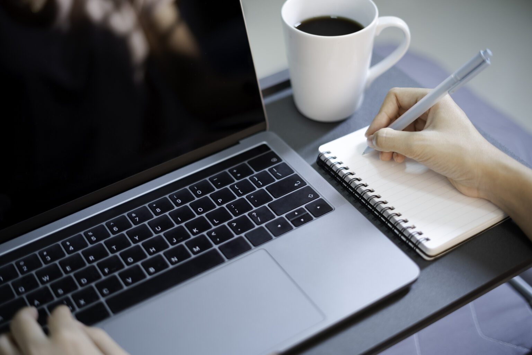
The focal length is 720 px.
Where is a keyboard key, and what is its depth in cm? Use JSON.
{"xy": [163, 281], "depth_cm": 53.5}
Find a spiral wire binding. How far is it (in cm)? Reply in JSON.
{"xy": [370, 199], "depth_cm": 57.5}
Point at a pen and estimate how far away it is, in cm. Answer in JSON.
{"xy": [442, 90], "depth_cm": 56.9}
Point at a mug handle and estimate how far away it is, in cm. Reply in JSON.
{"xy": [394, 53], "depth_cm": 64.8}
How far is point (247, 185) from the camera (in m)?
0.591
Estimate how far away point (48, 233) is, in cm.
57.0
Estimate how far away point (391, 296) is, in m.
0.525
